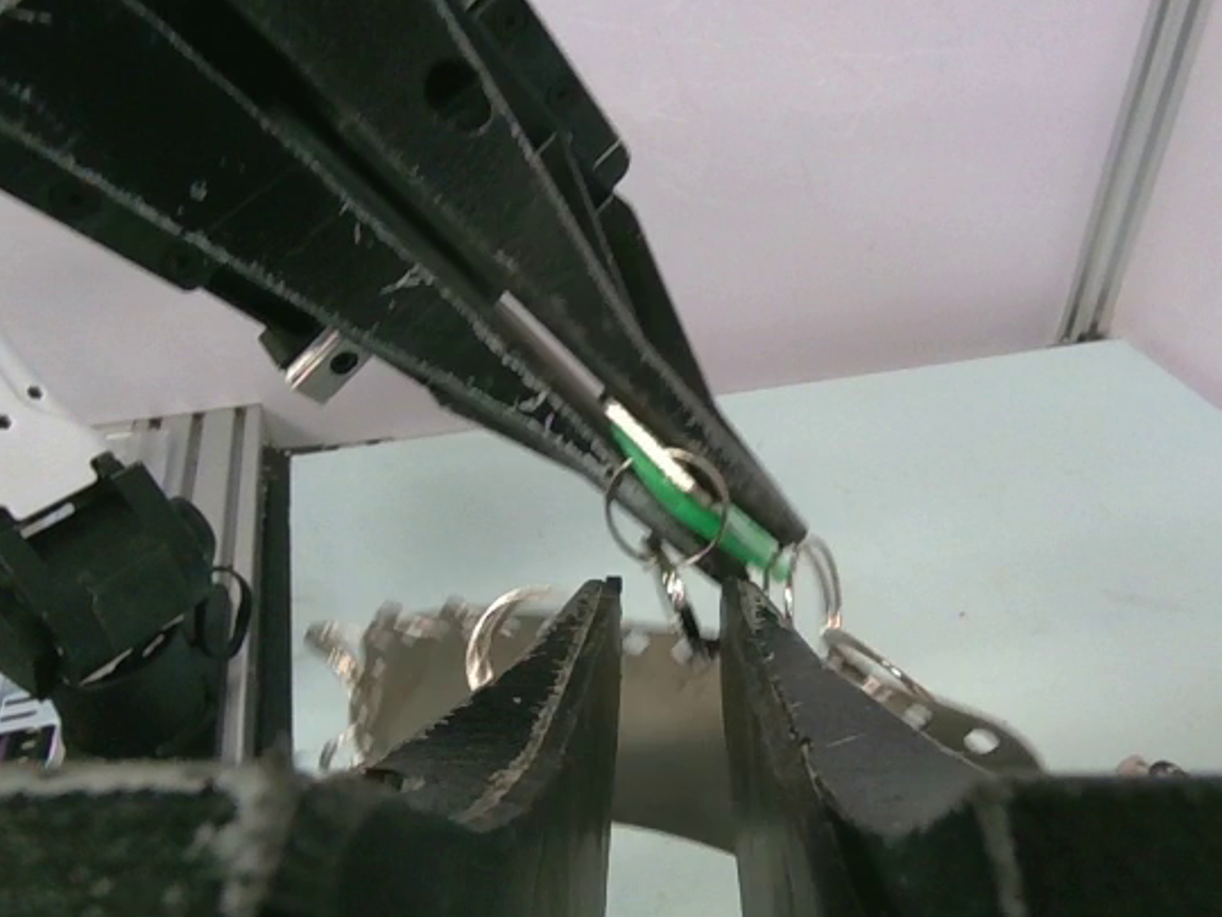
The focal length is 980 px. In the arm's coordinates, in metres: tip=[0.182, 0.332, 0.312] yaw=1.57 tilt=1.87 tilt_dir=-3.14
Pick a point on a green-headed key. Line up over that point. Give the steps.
Green-headed key: at (702, 508)
Where the gripper would land: (669, 600)
Gap right in the image ≈ 0.004 m
Gap up in the image ≈ 0.005 m
Image right, in the arm's axes = (cos(yaw), sin(yaw)) = (cos(1.57), sin(1.57)) = (0.001, 1.000)
Image up, in the arm's axes = (-sin(yaw), cos(yaw)) = (-1.000, 0.001)
Move = gap right · image right + gap up · image up = 0.004 · (0.001, 1.000) + 0.005 · (-1.000, 0.001) = (-0.005, 0.004) m
Target = tip + move = (0.182, 0.332) + (-0.005, 0.004) = (0.177, 0.336) m
Length of the move = √((-0.005)² + 0.004²) = 0.006 m
Lined up before moving (within 0.02 m)? 0.006 < 0.02, so yes
